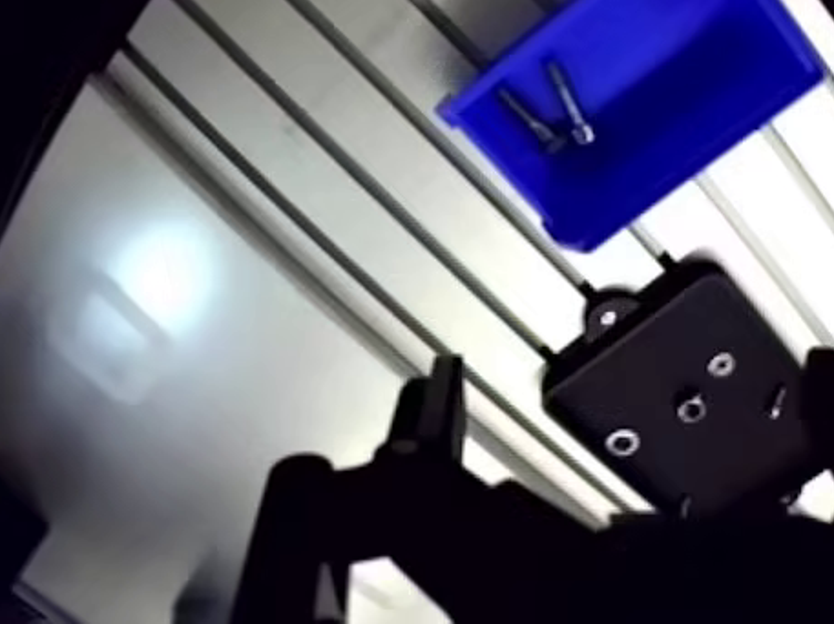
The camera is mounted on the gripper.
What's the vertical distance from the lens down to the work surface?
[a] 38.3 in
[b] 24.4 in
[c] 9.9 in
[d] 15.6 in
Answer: d
